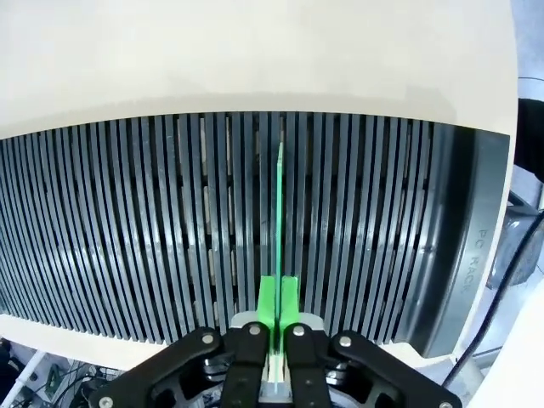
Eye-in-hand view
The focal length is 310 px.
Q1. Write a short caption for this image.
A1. Gripper holding a thin green piece over a slotted rack

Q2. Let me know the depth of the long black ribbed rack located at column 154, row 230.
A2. 19.1 cm

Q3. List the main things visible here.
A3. Black gripper with green fingertips, thin green piece, dark slotted rack, pale tabletop, cables

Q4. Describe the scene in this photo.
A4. A black gripper with bright green fingertips is holding a thin green piece upright, seen nearly edge-on. Behind it, a long dark ribbed rack with many narrow slots lies on a pale tabletop. Cables and other equipment are partly visible around the edges of the table.

